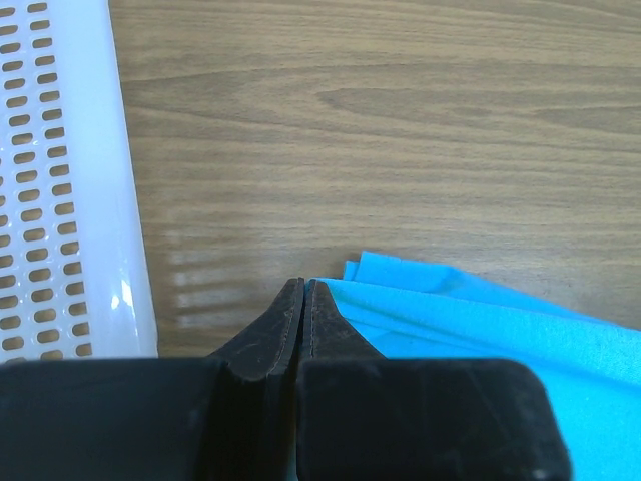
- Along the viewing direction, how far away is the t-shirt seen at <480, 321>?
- 7.2 inches
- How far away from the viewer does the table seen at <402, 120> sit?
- 7.9 inches
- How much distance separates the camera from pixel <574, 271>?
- 7.6 inches
